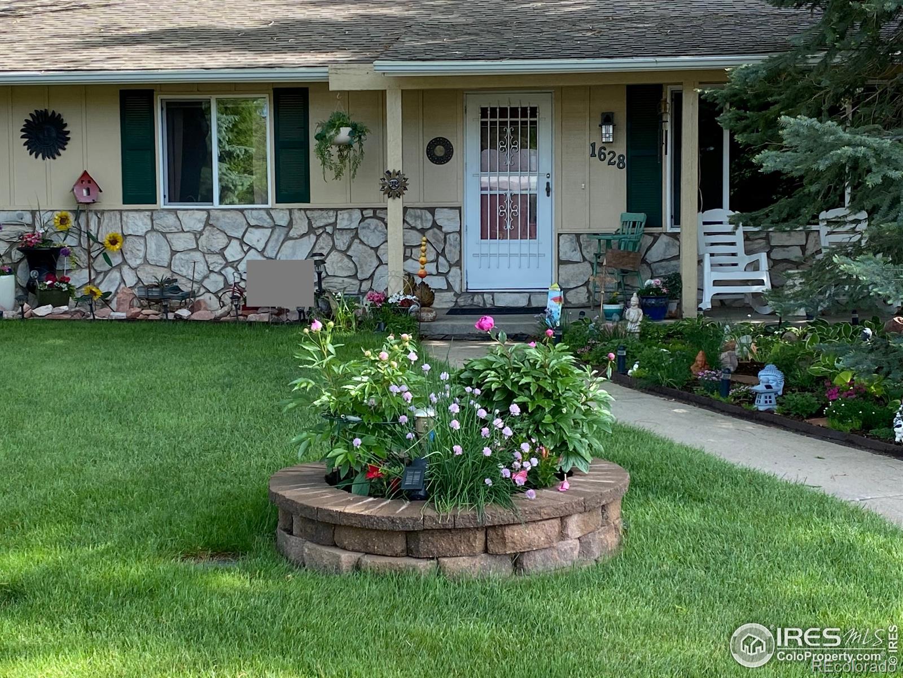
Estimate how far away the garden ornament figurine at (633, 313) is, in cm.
965.6
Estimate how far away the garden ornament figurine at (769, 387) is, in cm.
698.8
